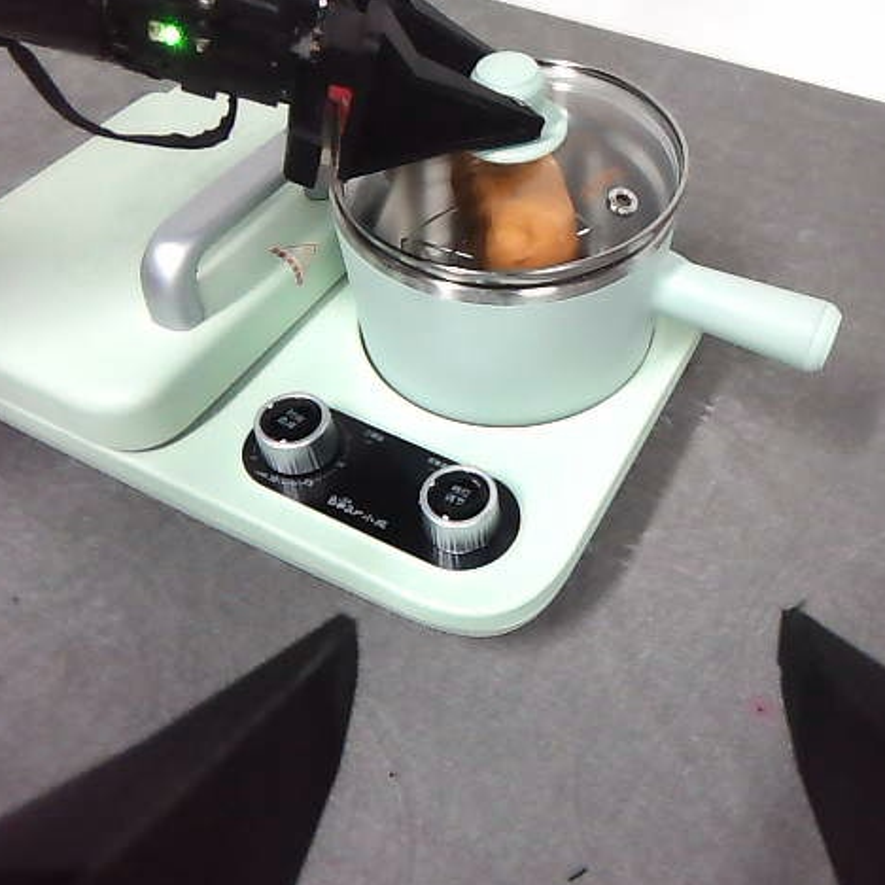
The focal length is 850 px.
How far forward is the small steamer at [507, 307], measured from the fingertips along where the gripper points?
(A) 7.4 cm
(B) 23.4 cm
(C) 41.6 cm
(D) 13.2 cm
B
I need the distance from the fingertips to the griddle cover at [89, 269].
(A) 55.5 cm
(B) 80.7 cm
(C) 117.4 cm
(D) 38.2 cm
D
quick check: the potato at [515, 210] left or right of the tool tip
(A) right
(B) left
B
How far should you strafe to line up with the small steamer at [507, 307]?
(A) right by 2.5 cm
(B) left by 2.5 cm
B
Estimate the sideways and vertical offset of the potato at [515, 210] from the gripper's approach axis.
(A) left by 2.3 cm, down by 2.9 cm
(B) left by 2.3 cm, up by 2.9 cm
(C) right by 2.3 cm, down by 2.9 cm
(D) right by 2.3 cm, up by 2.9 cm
B
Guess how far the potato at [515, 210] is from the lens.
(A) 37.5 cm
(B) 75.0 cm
A
